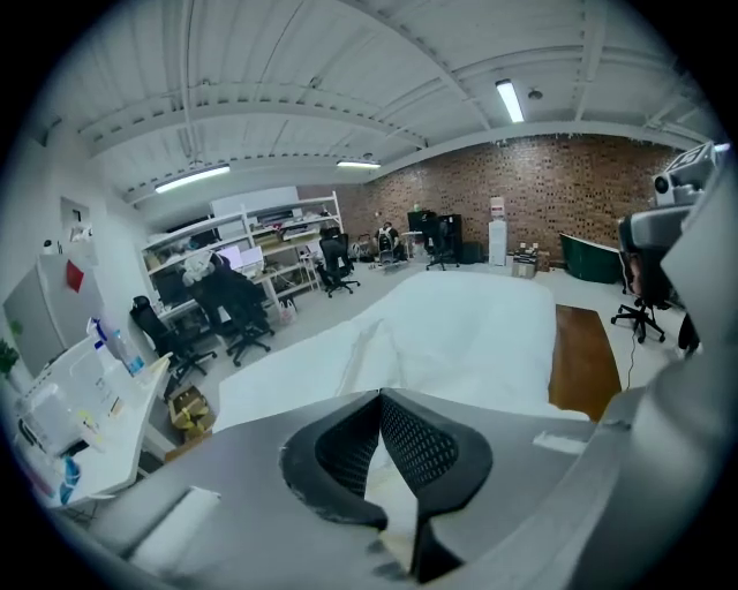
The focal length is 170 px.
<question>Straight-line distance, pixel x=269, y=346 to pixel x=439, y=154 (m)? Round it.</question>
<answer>4.7 meters.</answer>
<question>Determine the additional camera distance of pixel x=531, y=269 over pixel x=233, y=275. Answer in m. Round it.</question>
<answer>0.7 meters.</answer>
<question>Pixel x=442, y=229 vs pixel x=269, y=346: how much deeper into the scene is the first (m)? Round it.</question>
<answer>1.2 meters.</answer>
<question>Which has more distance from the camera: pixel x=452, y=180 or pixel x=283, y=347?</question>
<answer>Pixel x=452, y=180.</answer>
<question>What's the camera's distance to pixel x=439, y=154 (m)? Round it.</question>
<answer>3.0 meters.</answer>
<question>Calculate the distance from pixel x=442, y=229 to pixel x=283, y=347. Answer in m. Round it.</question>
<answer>3.1 meters.</answer>
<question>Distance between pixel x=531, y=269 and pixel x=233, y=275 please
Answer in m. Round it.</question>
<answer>3.9 meters.</answer>
